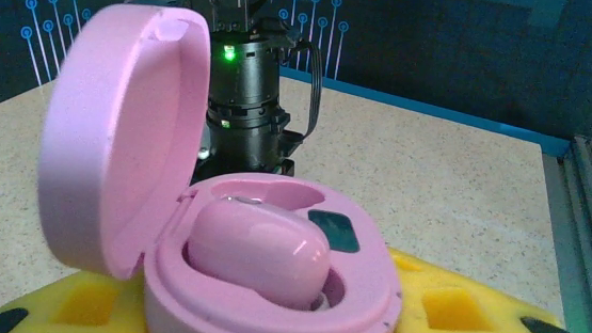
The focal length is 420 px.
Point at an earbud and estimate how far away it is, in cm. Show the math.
Position in the image: (245, 241)
Opposite edges: (195, 221), (327, 275)
Apparent size = √((327 − 195)² + (275 − 221)²) = 143 px
True size ≈ 2.0 cm
Distance from the camera = focal length × true size ÷ apparent size = 420 × 2.0 ÷ 143 = 5.9 cm
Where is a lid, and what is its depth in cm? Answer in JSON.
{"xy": [145, 163], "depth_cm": 7.8}
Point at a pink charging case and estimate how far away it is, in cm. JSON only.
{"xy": [102, 177], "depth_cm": 4.3}
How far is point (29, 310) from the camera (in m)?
0.061
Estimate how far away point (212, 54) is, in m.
0.288
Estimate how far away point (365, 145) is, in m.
0.545
